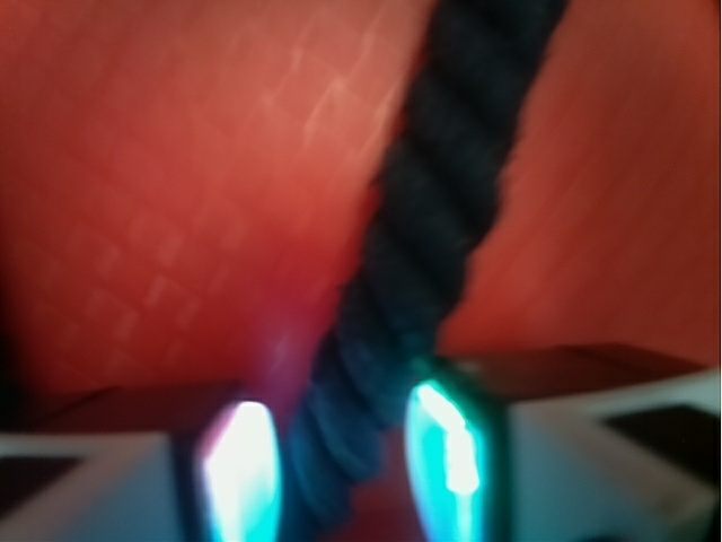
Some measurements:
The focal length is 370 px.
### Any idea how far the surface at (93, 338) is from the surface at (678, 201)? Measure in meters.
0.128

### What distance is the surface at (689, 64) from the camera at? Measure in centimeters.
7.0

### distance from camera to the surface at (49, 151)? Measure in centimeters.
6.9

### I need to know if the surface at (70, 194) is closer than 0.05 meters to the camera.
No

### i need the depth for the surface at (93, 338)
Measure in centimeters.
7.5

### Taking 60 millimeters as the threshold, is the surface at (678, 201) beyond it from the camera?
Yes

